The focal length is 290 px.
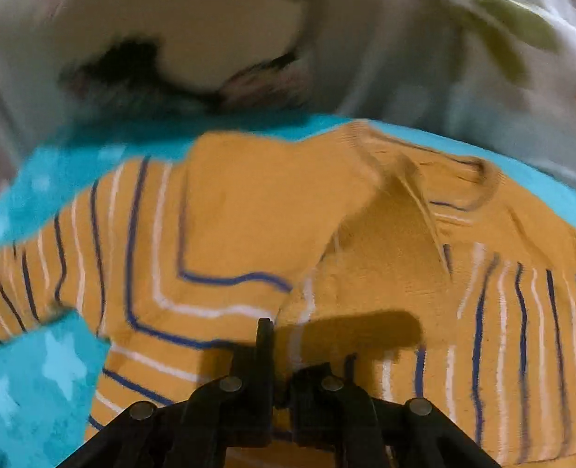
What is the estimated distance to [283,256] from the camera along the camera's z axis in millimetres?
170

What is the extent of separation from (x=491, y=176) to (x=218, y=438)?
254 mm

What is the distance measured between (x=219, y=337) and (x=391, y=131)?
0.229 metres

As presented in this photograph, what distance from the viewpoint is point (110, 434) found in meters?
0.049

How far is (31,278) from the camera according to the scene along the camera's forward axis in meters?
0.161

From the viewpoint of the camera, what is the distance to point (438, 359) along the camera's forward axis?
0.422ft

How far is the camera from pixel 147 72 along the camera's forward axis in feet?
0.644

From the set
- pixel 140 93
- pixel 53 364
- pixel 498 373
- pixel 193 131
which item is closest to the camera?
pixel 498 373

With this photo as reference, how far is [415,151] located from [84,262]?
0.278m

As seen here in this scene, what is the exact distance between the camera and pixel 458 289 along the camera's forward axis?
15.1cm

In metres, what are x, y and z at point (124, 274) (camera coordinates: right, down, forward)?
(-0.111, 0.026, 0.171)

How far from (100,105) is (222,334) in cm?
27.7

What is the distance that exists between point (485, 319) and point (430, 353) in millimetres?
50

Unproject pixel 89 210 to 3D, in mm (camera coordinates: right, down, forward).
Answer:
(-151, -20, 180)

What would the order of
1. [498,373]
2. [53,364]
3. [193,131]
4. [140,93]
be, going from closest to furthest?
1. [498,373]
2. [53,364]
3. [140,93]
4. [193,131]

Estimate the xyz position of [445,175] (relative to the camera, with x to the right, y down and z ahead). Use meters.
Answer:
(0.128, -0.049, 0.205)

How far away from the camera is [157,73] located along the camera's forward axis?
200 millimetres

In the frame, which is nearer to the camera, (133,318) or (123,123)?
(133,318)

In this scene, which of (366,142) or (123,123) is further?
(123,123)

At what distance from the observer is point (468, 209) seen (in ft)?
0.613

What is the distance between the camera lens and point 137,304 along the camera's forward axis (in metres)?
0.164

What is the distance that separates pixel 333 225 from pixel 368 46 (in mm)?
198

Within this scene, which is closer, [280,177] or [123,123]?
[280,177]
